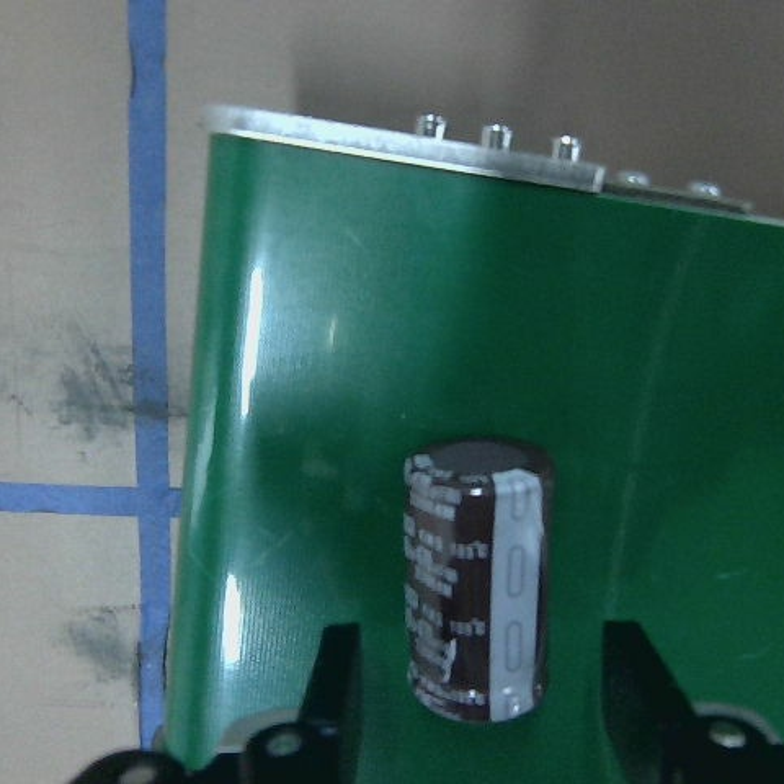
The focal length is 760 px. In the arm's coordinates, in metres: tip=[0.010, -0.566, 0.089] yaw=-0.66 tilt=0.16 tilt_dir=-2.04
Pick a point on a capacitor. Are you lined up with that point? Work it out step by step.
Capacitor: pixel (479, 579)
Going straight down, the gripper lands at: (478, 659)
Gap right in the picture ≈ 0.000 m
Gap up in the picture ≈ 0.019 m
Picture right, in the arm's axes = (cos(yaw), sin(yaw)) = (cos(-0.66), sin(-0.66)) = (0.790, -0.613)
Picture up, in the arm's axes = (-sin(yaw), cos(yaw)) = (0.613, 0.790)
Move = gap right × picture right + gap up × picture up = 0.000 × (0.790, -0.613) + 0.019 × (0.613, 0.790) = (0.012, 0.015) m
New position = tip + move = (0.010, -0.566) + (0.012, 0.015) = (0.022, -0.551) m
Distance to move = √(0.012² + 0.015²) = 0.019 m
Lined up (within 0.02 m)? 0.019 < 0.02, so yes
